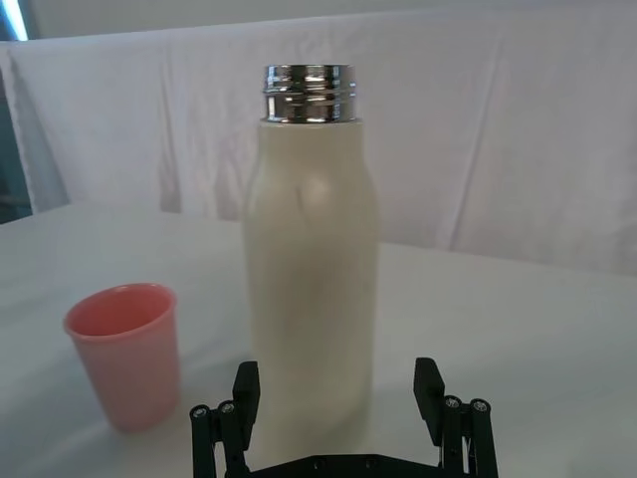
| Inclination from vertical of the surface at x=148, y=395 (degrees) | 5 |
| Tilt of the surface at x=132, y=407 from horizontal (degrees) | 84 |
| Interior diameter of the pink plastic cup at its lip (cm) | 6 |
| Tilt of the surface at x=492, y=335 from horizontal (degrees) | 0 |
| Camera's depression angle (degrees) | 21 |
